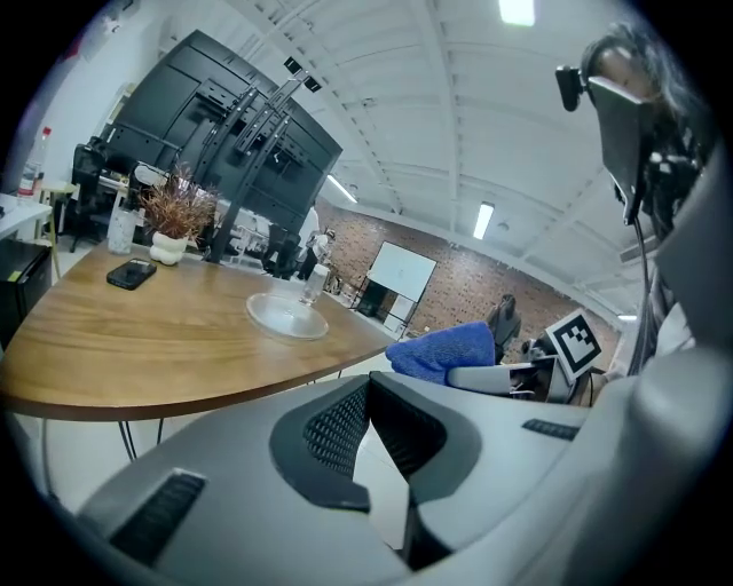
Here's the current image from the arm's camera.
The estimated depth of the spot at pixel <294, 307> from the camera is 22.1 in.
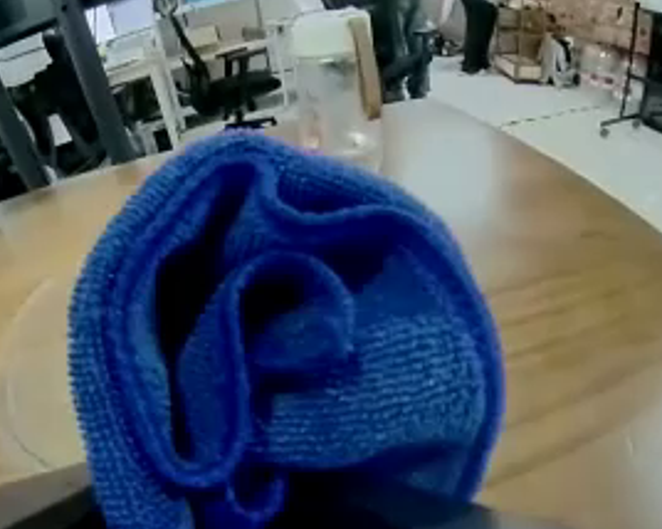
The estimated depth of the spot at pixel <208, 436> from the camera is 2.7 in.
